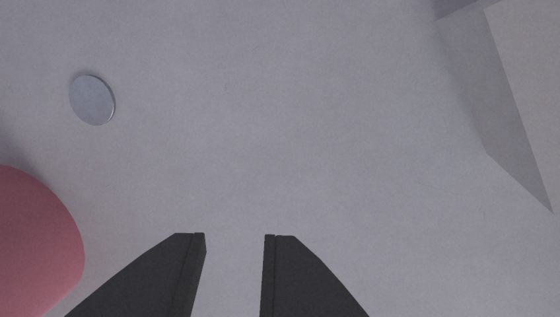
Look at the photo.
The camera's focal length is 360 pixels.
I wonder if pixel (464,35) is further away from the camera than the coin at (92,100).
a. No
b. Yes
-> a
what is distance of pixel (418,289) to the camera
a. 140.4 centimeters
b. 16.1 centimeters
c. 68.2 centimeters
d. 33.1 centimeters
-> b
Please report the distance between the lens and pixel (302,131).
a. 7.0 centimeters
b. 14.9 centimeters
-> b
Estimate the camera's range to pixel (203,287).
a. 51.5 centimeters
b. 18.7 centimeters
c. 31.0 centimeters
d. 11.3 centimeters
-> b
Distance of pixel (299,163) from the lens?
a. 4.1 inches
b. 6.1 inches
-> b
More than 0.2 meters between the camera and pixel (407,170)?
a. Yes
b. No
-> b
